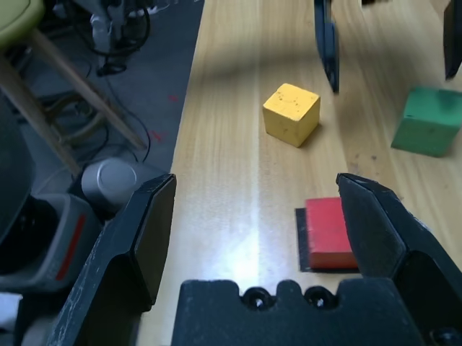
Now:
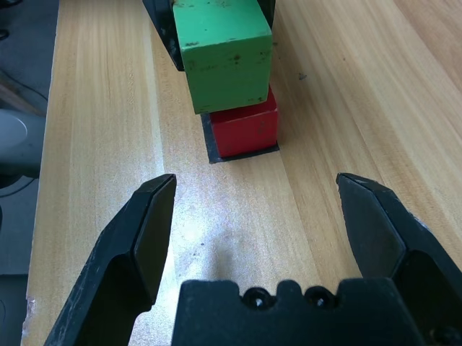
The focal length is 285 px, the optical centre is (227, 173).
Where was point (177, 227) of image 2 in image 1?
hidden
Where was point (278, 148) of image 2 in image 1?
hidden
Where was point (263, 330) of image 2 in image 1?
on the gripper
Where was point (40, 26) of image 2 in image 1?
[151, 63]
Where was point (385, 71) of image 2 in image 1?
out of view
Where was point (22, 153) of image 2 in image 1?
[129, 196]
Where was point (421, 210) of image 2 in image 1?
out of view
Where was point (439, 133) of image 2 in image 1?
out of view
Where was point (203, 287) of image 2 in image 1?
on the gripper
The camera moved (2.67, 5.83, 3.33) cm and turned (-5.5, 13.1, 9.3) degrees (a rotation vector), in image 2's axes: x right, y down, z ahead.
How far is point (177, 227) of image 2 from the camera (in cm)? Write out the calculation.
In image 1: hidden, so can't triangulate
Estimated depth ≈ 17.7 cm
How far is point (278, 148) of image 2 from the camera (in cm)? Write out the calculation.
In image 1: hidden, so can't triangulate
Estimated depth ≈ 19.6 cm
